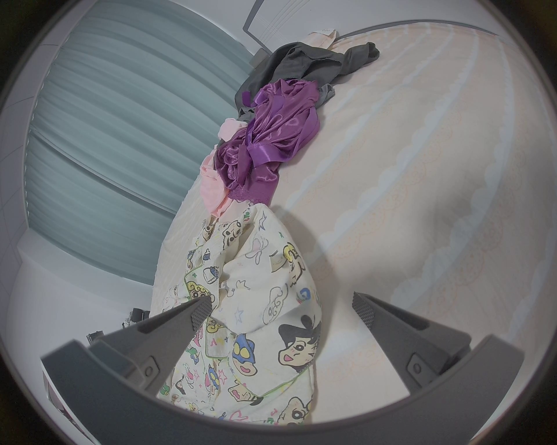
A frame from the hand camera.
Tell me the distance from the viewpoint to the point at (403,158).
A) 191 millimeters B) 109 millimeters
B) 109 millimeters
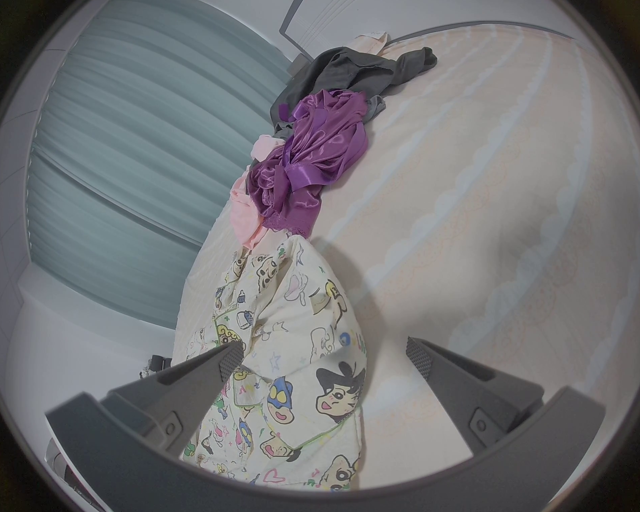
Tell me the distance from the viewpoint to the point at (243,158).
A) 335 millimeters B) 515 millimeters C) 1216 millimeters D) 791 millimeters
C) 1216 millimeters
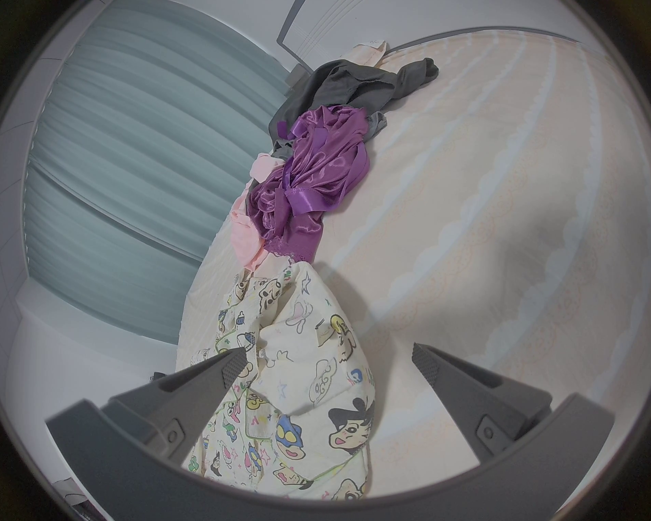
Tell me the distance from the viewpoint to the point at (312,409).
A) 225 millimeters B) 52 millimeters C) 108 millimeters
C) 108 millimeters
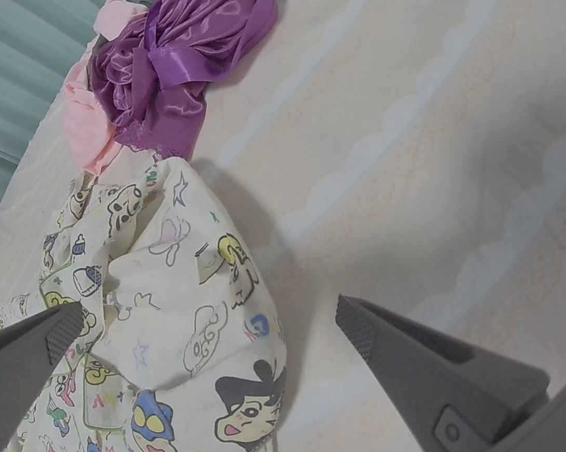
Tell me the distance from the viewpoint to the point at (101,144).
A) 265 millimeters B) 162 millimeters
A) 265 millimeters
